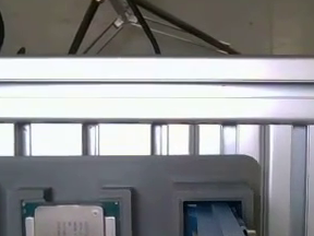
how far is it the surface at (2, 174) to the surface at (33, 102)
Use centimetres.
I'd say 4.4 cm.
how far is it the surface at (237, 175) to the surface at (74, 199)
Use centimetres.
I'd say 9.2 cm.
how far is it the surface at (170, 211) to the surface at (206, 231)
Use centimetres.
I'd say 6.6 cm.
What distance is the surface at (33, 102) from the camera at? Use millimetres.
That's 256 mm.
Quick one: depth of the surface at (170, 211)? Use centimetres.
Estimated at 23.5 cm.
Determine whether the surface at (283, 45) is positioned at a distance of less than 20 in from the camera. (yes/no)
No.
